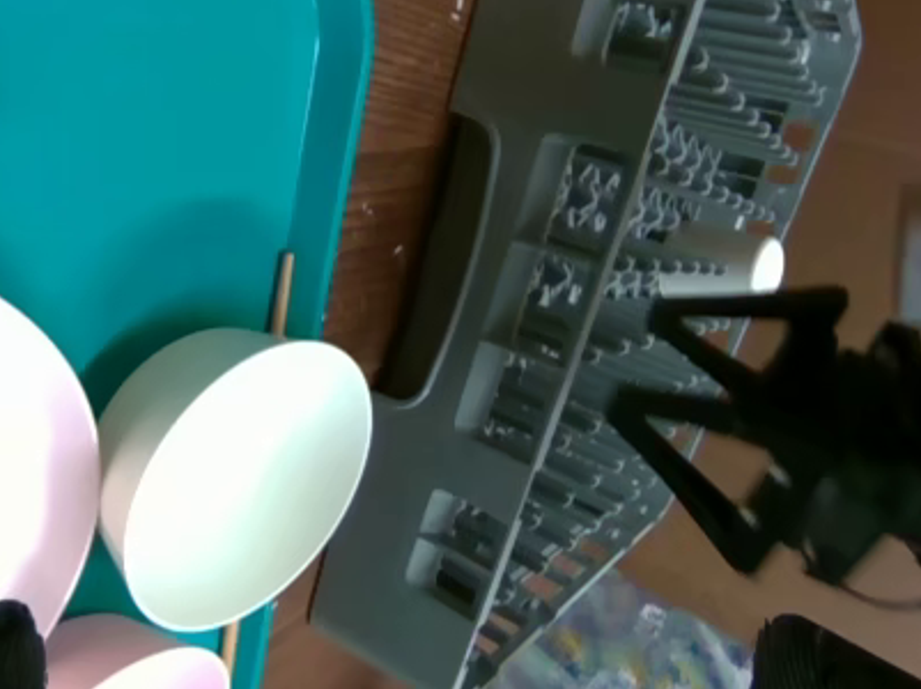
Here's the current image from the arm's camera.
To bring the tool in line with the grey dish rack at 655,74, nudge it right.
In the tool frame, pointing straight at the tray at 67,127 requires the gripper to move up.
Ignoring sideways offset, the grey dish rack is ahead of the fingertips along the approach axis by 269 mm.
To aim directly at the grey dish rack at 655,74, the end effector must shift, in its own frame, up.
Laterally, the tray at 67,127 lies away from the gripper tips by 97 mm left.
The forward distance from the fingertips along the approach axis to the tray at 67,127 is 157 mm.
